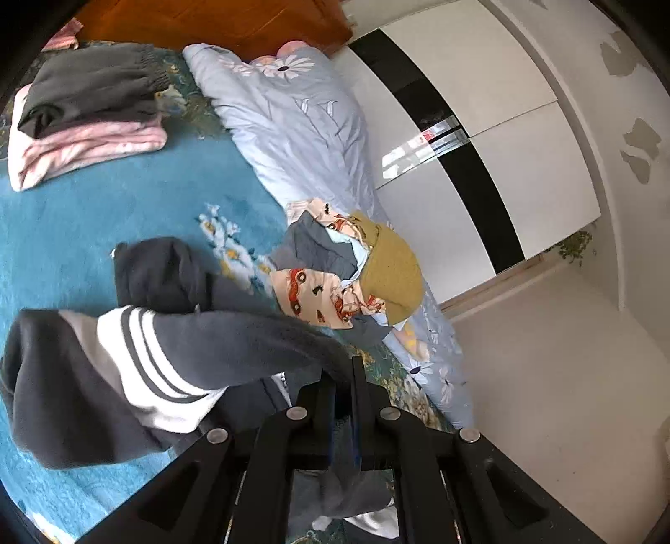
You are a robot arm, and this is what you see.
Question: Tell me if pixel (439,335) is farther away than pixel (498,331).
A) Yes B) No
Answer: B

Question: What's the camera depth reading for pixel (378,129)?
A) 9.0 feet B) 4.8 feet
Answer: B

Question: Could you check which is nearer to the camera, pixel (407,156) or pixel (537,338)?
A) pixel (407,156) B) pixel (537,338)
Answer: A

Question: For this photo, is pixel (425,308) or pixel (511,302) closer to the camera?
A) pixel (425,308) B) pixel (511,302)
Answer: A

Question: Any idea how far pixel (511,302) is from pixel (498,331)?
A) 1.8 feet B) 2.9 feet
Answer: A

